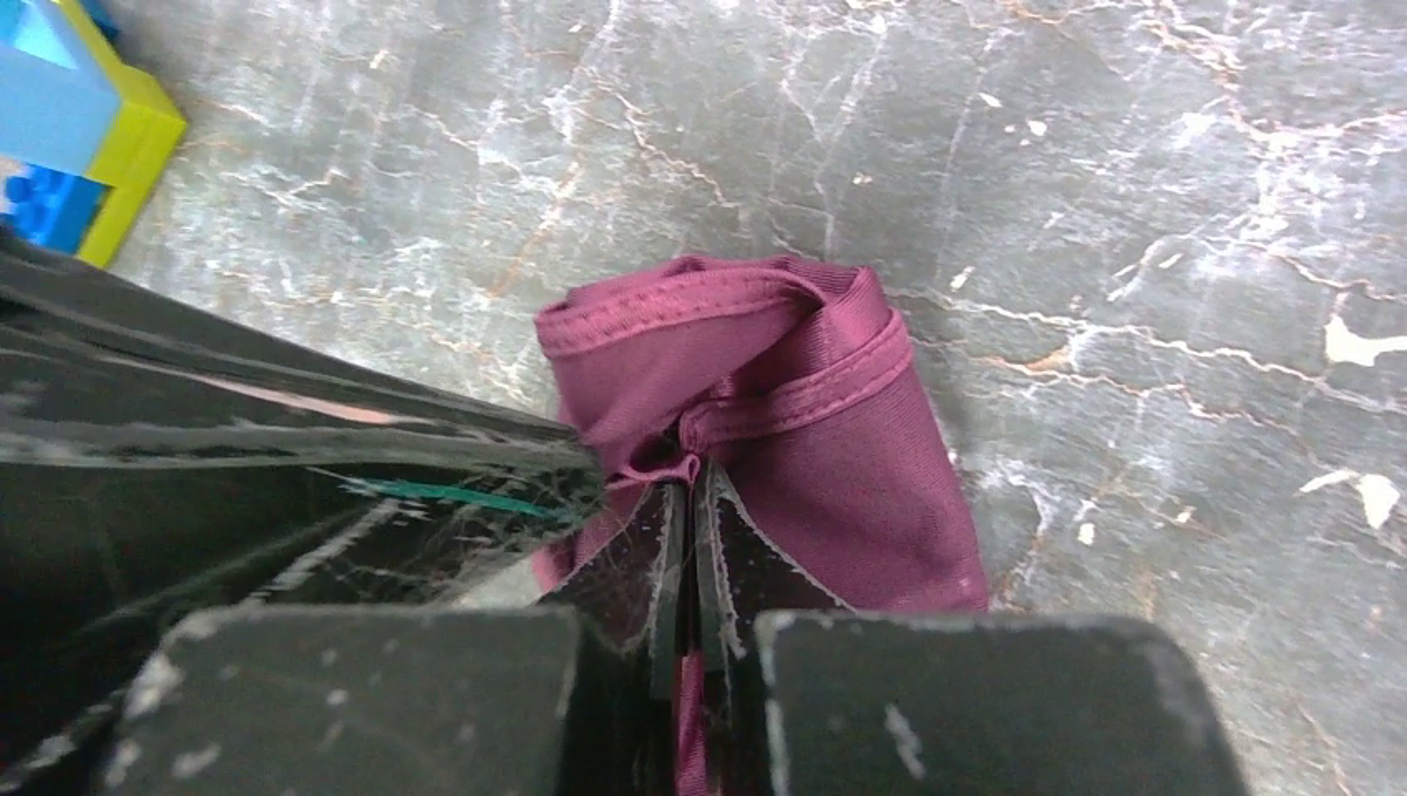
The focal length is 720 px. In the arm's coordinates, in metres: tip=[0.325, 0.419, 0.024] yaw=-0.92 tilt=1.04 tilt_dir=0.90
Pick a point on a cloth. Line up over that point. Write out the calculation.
Cloth: pixel (735, 360)
Spot straight below the gripper: (692, 481)
Gap right in the picture ≈ 0.018 m
Gap up in the picture ≈ 0.020 m
Picture right, in the arm's axes = (cos(yaw), sin(yaw)) = (cos(-0.92), sin(-0.92)) = (0.606, -0.796)
Picture up, in the arm's axes = (-sin(yaw), cos(yaw)) = (0.796, 0.606)
Move = gap right × picture right + gap up × picture up = 0.018 × (0.606, -0.796) + 0.020 × (0.796, 0.606) = (0.027, -0.002) m
New position = tip + move = (0.325, 0.419) + (0.027, -0.002) = (0.352, 0.417) m
Length of the move = √(0.027² + (-0.002)²) = 0.027 m
Lined up already (within 0.02 m)? 0.027 ≥ 0.02, so no
